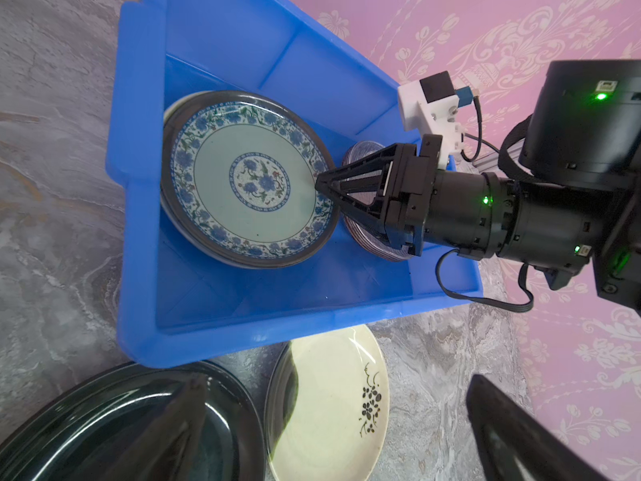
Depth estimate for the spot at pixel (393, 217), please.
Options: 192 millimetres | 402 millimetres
192 millimetres
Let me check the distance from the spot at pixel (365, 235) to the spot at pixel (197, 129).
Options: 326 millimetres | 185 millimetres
185 millimetres
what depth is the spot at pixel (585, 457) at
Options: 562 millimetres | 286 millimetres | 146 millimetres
562 millimetres
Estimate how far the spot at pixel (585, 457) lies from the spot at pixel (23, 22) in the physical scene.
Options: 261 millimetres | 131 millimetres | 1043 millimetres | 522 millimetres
1043 millimetres
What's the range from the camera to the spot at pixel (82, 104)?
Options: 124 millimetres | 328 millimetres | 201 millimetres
201 millimetres
